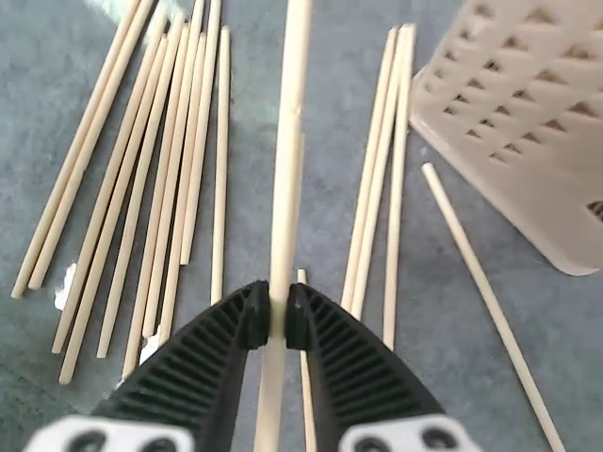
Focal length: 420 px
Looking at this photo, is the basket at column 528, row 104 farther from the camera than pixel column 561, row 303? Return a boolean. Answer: False
